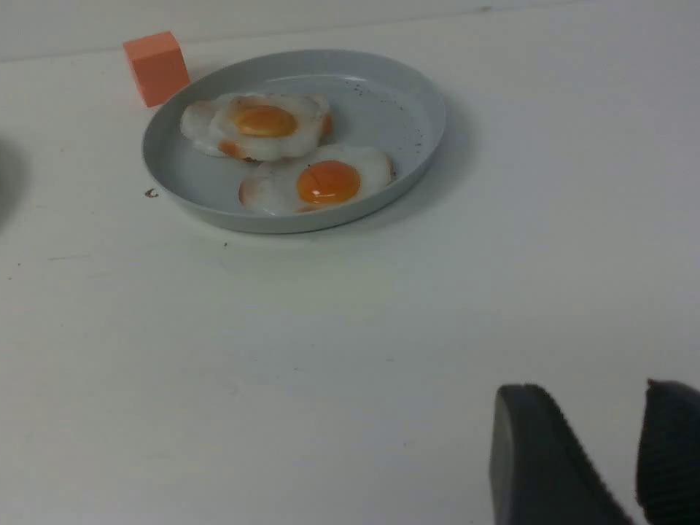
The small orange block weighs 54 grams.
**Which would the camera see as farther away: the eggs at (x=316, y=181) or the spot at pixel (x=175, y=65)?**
The spot at pixel (x=175, y=65)

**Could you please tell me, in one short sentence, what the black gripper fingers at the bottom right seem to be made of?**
They seem to be made of black plastic or rubber.

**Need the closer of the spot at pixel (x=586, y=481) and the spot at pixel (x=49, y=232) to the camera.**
The spot at pixel (x=586, y=481)

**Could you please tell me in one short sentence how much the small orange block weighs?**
The small orange block weighs 54 grams.

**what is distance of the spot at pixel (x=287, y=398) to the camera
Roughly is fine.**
11 inches

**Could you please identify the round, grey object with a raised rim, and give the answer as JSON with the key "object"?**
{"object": "plate"}

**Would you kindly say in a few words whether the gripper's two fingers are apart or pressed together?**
Apart, with a gap between

